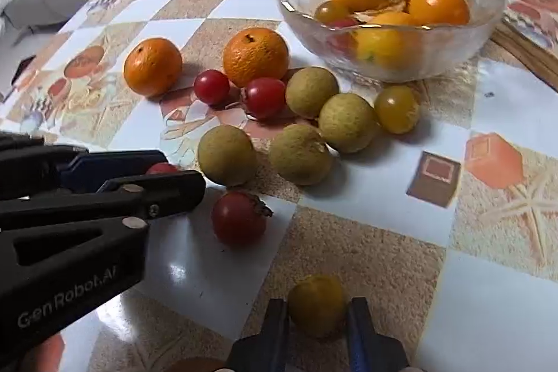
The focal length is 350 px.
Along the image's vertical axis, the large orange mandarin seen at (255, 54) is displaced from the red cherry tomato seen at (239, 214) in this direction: up.
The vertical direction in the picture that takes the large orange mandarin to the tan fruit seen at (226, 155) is down.
